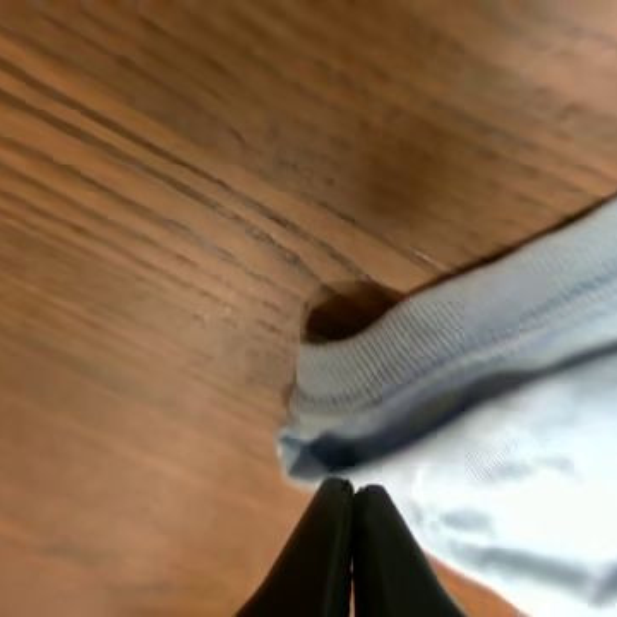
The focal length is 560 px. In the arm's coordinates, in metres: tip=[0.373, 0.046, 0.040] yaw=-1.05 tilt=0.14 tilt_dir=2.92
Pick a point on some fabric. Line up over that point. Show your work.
Fabric: at (616, 410)
Where the gripper would land: (370, 353)
Offset right in the picture ≈ 0.059 m
Offset up in the picture ≈ -0.012 m
Picture right, in the arm's axes = (cos(yaw), sin(yaw)) = (cos(-1.05), sin(-1.05)) = (0.498, -0.867)
Picture up, in the arm's axes = (-sin(yaw), cos(yaw)) = (0.867, 0.498)
Move = offset right × picture right + offset up × picture up = 0.059 × (0.498, -0.867) + (-0.012) × (0.867, 0.498) = (0.019, -0.057) m
Goal = tip + move = (0.373, 0.046) + (0.019, -0.057) = (0.392, -0.011) m
Length of the move = √(0.019² + (-0.057)²) = 0.060 m
Already lined up (within 0.02 m)? 0.060 ≥ 0.02, so no
